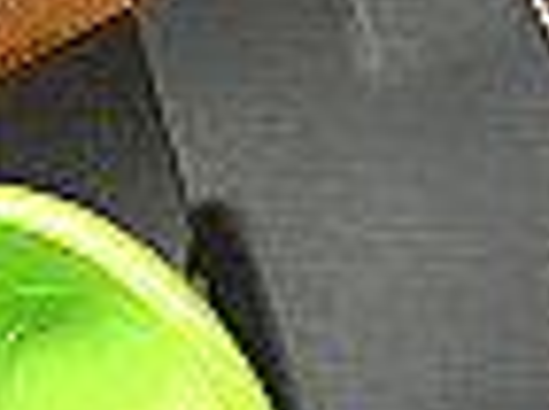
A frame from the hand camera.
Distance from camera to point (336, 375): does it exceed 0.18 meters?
Yes
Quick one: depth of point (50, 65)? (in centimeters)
57.3 centimeters
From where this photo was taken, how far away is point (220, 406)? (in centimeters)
12.2 centimeters
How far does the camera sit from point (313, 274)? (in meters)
0.426 meters
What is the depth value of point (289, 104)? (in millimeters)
446 millimeters
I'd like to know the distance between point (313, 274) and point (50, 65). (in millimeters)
304 millimeters
